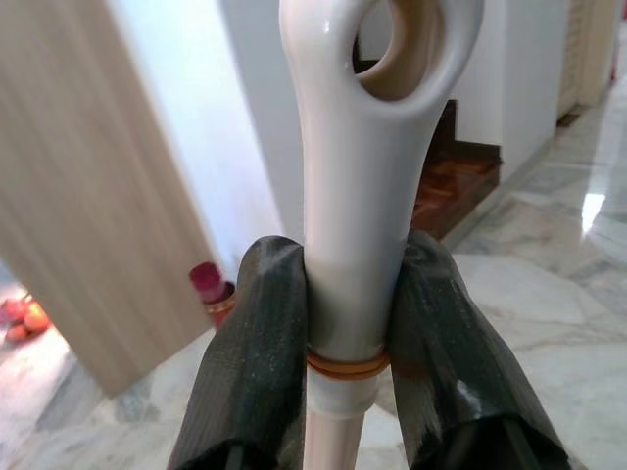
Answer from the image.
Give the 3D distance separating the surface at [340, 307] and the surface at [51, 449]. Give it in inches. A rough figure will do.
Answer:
It comes to 53 inches.
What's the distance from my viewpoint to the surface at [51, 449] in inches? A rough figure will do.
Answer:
Somewhere near 42 inches.
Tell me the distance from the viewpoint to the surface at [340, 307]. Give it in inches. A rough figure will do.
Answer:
Roughly 3 inches.
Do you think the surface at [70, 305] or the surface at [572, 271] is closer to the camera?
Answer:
Looks like the surface at [70, 305].
